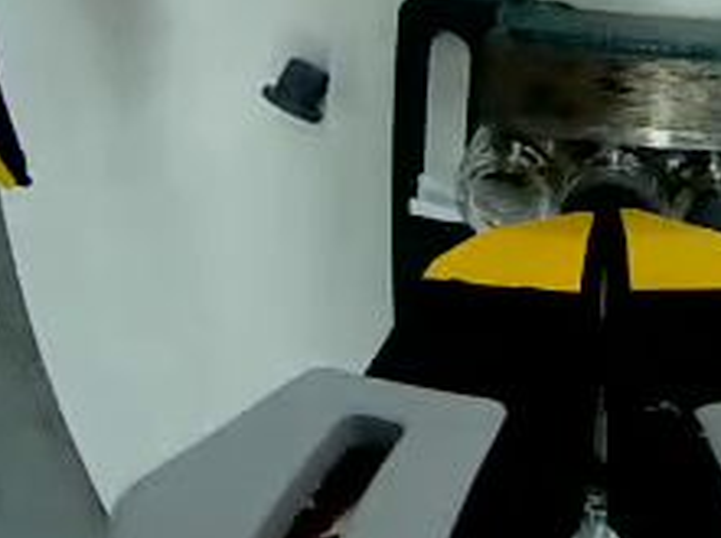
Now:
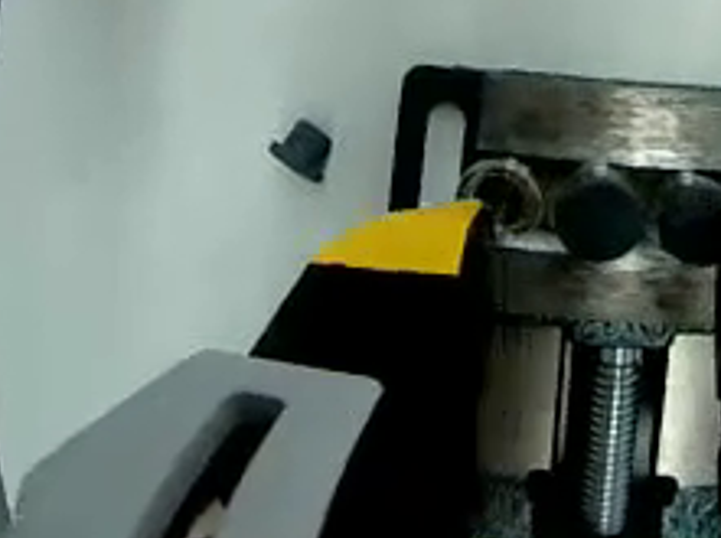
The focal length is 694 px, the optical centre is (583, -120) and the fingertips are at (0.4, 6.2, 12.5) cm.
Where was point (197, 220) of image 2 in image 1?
[198, 167]
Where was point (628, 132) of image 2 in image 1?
[649, 111]
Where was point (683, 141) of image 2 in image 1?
[712, 121]
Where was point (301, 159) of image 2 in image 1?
[296, 99]
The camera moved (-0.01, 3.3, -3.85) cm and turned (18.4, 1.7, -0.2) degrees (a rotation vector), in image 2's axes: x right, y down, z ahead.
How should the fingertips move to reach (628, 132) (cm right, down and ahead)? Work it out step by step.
Match in image 1: (649, 111)
Lens distortion: small
Without the rotation = (649, 111) rotated by (-18.4, -1.7, 0.2) degrees = (637, 399)
Shift in y = 399 − 132 = 267 px
Pixels from centre = 399 − (-120) = 519 px
Depth = (focal length × move down − pixels from centre × move ahead) / shift = (694 × 3.3 − 519 × (-3.85)) / 267 = (2290.2 − (-1998.15)) / 267 = 4288.35 / 267 = 16.1 cm
Right of the camera ≈ 1.1 cm
Down from the camera ≈ 6.1 cm
From the fingertips = (right, down, depth) − fingertips = (1.1, 6.1, 16.1) − (0.4, 6.2, 12.5) = (0.7, -0.1, 3.6) cm
Between the fingers? no
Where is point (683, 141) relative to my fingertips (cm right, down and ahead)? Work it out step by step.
Match in image 1: (712, 121)
Lens distortion: significant, but it mostly cancels in the depth
Without the rotation = (712, 121) rotated by (-18.4, -1.7, 0.2) degrees = (712, 412)
Shift in y = 412 − 141 = 271 px
Pixels from centre = 412 − (-120) = 532 px
Depth = (focal length × move down − pixels from centre × move ahead) / shift = (694 × 3.3 − 532 × (-3.85)) / 271 = (2290.2 − (-2048.2)) / 271 = 4338.4 / 271 = 16.0 cm
Right of the camera ≈ 2.4 cm
Down from the camera ≈ 6.4 cm
From the fingertips = (right, down, depth) − fingertips = (2.4, 6.4, 16.0) − (0.4, 6.2, 12.5) = (2.0, 0.2, 3.5) cm
Between the fingers? no
